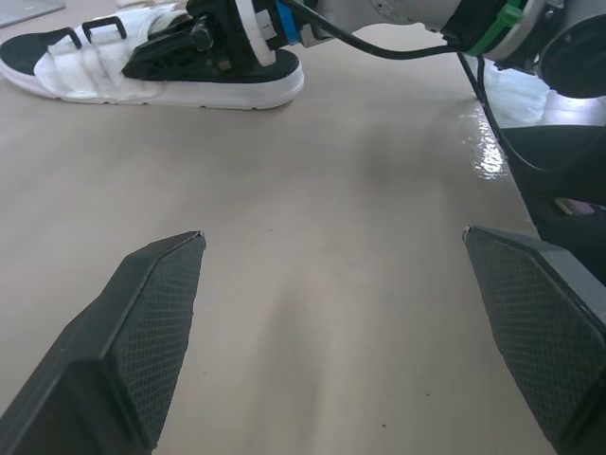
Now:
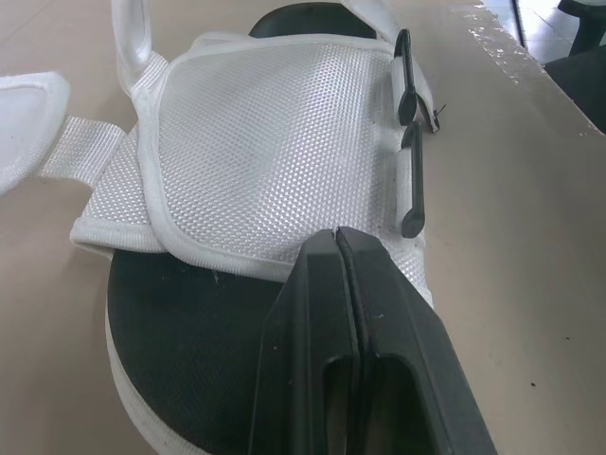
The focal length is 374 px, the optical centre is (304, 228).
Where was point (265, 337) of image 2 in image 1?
on the gripper
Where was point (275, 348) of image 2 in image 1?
on the gripper
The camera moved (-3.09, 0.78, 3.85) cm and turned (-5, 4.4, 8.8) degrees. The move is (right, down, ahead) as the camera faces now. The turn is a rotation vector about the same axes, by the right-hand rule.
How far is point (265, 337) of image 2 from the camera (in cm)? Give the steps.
In image 1: it moves with the camera, so can't triangulate
Depth by eye ≈ 6.8 cm
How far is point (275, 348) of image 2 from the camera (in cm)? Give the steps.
In image 1: it moves with the camera, so can't triangulate
Depth by eye ≈ 6.3 cm
